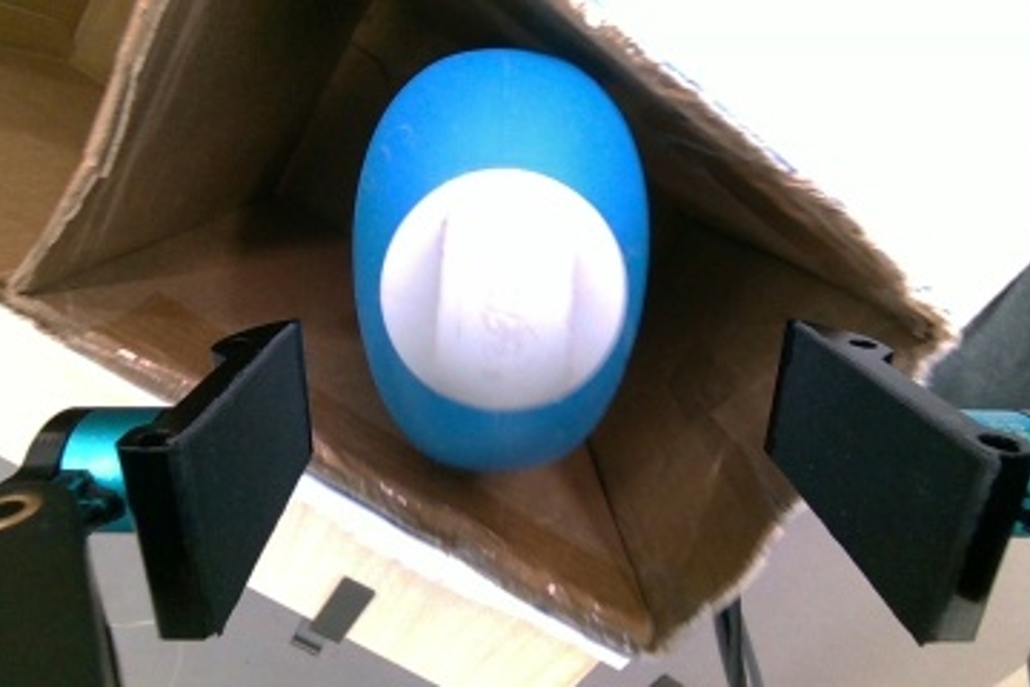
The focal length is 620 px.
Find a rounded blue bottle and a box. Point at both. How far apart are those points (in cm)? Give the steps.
Rounded blue bottle: pixel (502, 247), depth ≈ 8.9 cm
Box: pixel (121, 181), depth ≈ 11.5 cm
Offset in the image plane ≈ 7.2 cm
Depth offset = 11.5 − 8.9 = 2.6 cm
Total distance = √(offset in the image plane² + depth offset²) = √(7.2² + 2.6²) = 7.7 cm
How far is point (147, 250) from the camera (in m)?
0.152
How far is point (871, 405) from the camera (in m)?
0.080
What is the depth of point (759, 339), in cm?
15.8
